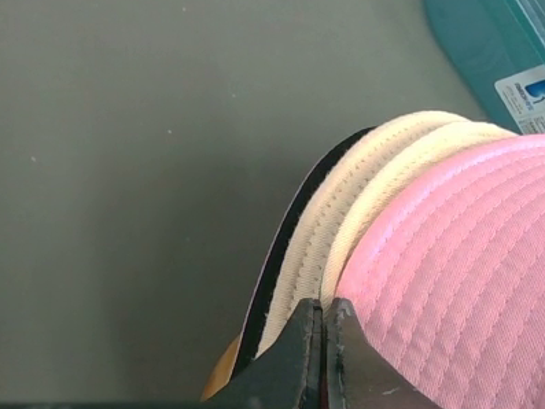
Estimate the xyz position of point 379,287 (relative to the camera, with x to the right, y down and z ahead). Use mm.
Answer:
(28, 21, 136)

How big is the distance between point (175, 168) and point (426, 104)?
0.21 metres

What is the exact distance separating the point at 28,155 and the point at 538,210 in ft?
0.67

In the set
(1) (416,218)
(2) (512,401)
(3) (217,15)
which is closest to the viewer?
(2) (512,401)

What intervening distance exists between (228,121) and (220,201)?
46 mm

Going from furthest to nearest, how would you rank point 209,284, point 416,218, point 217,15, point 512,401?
point 217,15 > point 209,284 > point 416,218 > point 512,401

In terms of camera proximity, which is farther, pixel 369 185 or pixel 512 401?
pixel 369 185

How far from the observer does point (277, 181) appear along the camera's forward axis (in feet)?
1.01

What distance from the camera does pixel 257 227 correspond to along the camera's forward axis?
29.3cm

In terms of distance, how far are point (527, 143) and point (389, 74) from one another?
232 millimetres

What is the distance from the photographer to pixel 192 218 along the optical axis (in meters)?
0.28

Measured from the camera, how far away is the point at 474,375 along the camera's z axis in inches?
4.54

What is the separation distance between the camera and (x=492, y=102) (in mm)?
413

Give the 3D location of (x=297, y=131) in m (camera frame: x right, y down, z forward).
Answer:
(0.015, -0.043, 0.323)

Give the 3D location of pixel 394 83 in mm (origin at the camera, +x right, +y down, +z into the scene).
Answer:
(87, -86, 381)

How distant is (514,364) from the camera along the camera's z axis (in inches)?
4.46

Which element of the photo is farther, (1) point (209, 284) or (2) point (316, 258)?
(1) point (209, 284)

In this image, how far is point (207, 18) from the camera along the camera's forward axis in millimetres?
309

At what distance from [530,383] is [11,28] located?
0.820 ft

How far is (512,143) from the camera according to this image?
0.525 feet

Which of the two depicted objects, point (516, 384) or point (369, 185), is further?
point (369, 185)

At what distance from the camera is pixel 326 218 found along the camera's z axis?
0.15m

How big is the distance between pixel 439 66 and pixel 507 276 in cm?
32.3
